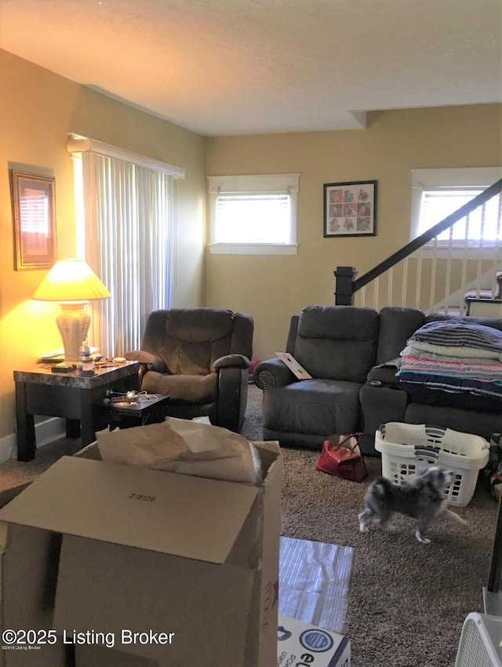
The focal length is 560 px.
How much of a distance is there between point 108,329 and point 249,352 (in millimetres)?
1125

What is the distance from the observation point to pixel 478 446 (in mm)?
2957

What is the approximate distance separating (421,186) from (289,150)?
1387mm

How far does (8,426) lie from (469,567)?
280 cm

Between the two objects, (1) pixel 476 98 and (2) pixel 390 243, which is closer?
(1) pixel 476 98

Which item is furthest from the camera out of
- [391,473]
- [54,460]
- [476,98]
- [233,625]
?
[476,98]

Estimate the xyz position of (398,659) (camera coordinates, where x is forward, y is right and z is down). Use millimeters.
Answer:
(1816, 478, 1060)

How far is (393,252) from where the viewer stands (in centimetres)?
554

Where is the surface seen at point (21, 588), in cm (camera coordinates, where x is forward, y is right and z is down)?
(101, -42, 46)

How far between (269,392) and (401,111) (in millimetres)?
3241

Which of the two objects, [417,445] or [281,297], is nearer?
[417,445]

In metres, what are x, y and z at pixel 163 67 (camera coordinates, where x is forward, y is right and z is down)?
(3.60, -0.56, -1.72)

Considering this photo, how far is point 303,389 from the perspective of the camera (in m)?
3.74

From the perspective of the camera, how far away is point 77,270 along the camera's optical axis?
362 centimetres

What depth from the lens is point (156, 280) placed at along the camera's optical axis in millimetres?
5105

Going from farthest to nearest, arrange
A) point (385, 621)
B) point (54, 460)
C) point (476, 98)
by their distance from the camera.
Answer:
point (476, 98) > point (54, 460) > point (385, 621)

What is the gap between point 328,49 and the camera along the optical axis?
10.8ft

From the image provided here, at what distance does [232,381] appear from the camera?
388 centimetres

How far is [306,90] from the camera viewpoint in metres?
4.15

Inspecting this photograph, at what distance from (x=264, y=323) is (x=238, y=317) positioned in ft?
5.43

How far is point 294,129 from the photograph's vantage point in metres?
5.58

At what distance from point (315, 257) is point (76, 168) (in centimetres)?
266
